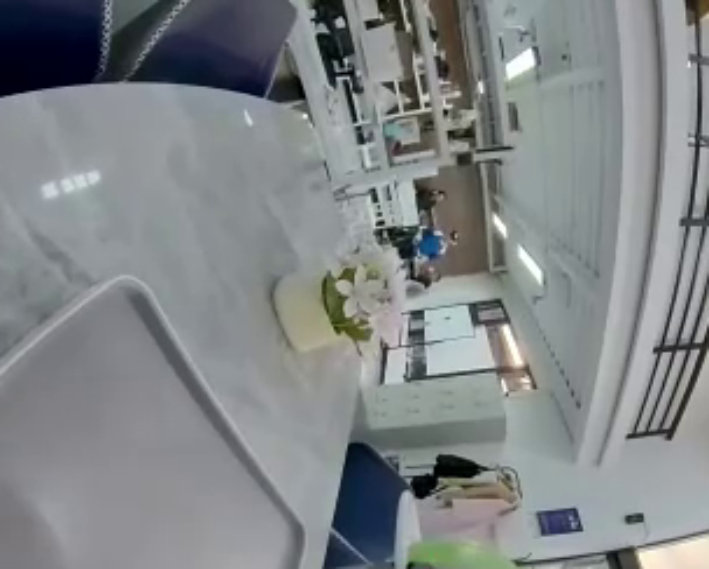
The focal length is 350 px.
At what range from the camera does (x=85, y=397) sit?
0.206 meters

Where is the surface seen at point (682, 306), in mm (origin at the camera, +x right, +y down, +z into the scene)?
(3015, -9, 2542)

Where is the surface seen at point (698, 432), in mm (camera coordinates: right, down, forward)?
(4258, 1517, 2894)

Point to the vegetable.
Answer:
[462,565]

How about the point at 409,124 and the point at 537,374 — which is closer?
the point at 409,124

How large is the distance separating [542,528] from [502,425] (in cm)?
133.7

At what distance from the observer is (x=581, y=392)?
131.59 inches

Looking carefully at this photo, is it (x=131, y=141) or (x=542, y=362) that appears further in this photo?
(x=542, y=362)

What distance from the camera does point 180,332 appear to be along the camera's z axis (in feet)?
1.097

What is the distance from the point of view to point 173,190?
37.3 cm

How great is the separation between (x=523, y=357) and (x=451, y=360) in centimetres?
113.5

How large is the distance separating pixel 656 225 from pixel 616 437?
7.398 ft

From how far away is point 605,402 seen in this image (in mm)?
2838

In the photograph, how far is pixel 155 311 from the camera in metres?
0.273

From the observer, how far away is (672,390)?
2.863 m

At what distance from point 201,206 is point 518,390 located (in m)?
4.893

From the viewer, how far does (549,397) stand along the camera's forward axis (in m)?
4.101

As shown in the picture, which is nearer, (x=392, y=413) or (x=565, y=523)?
(x=565, y=523)
